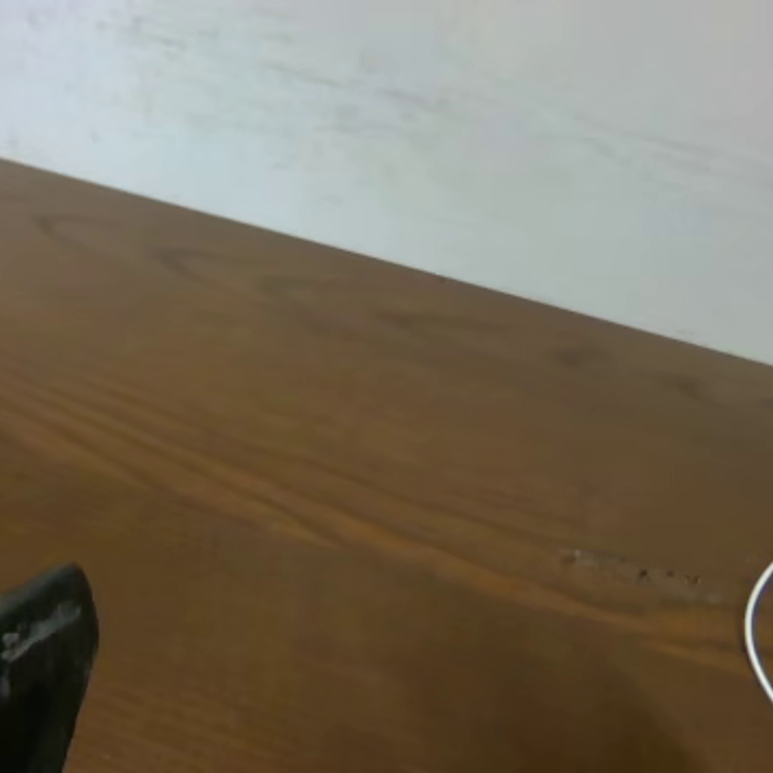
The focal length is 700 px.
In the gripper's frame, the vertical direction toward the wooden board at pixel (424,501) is down.
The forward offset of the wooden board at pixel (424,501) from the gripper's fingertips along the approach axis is 9.3 inches.
